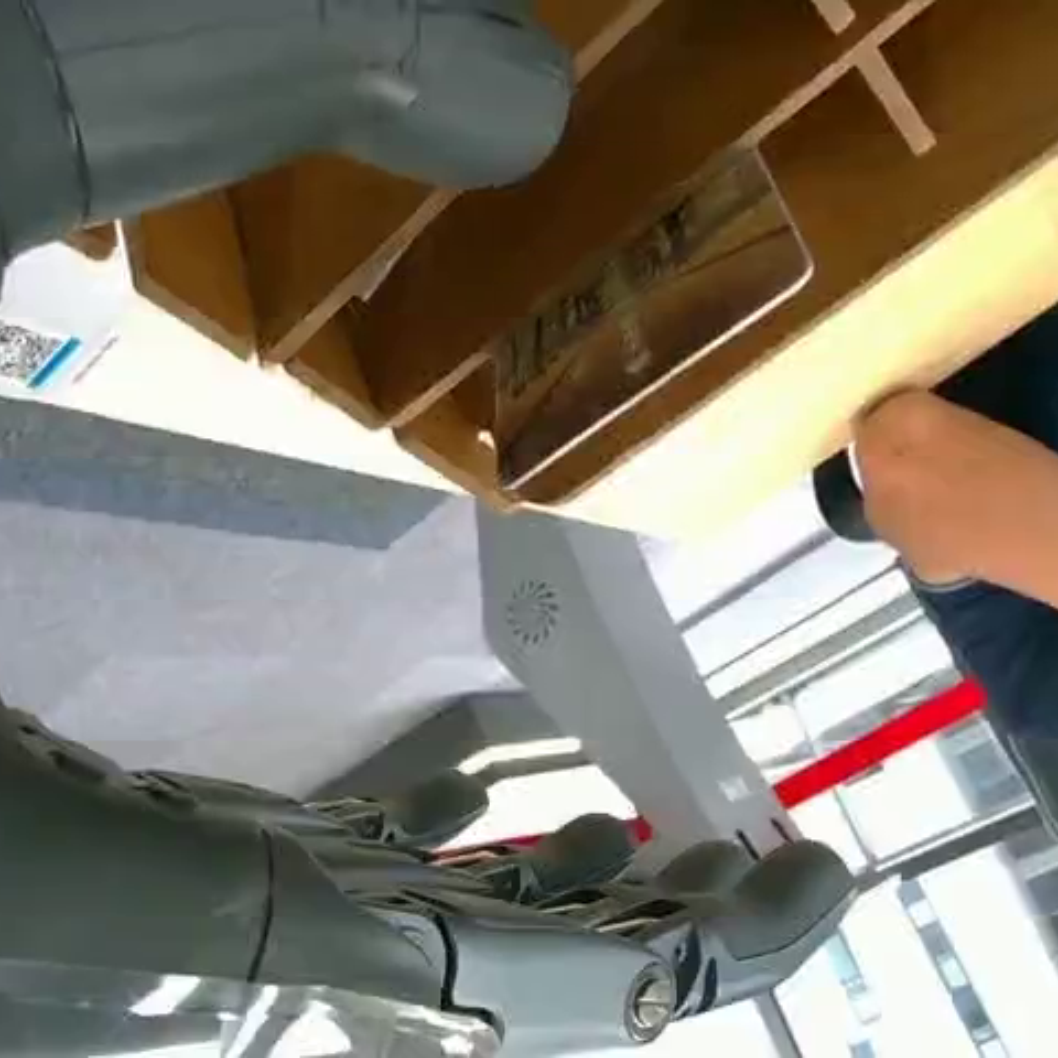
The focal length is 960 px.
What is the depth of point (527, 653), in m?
1.387
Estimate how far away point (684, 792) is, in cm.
119.1
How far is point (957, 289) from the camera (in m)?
0.491
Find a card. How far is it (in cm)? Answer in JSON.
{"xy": [649, 309], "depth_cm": 14.6}
